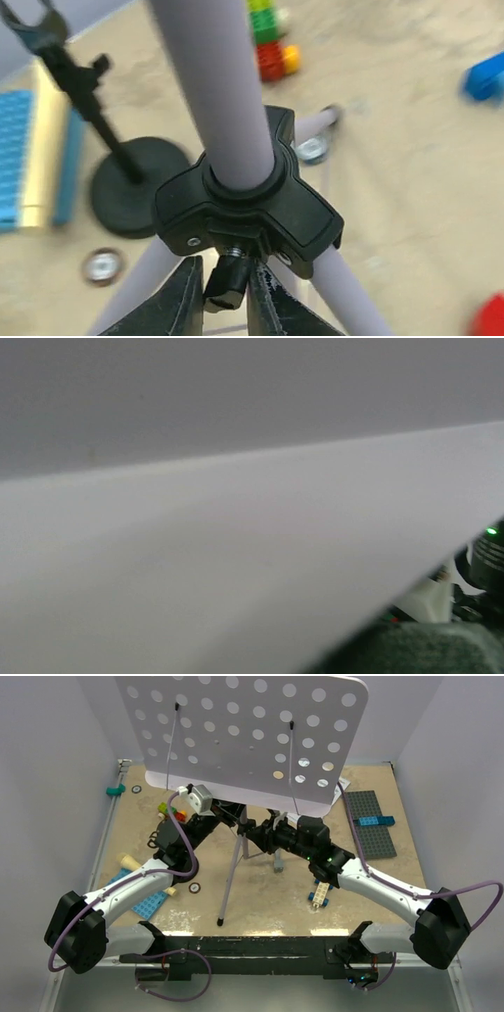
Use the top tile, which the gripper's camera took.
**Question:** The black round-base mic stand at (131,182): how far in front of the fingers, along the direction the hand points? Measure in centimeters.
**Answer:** 23.9 centimeters

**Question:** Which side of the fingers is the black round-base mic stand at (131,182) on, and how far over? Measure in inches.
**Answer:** left by 3.7 inches

